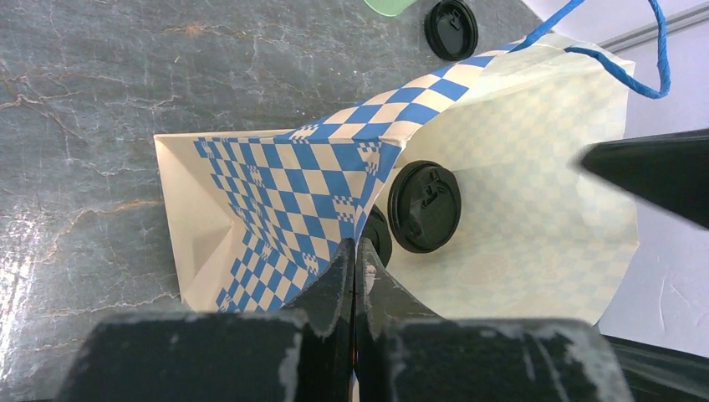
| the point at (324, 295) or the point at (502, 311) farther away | The point at (502, 311). |
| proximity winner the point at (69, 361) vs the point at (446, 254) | The point at (69, 361). |
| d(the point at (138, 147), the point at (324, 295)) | 301 millimeters. |
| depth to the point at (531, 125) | 295 millimeters. |
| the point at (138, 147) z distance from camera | 315 millimeters. |
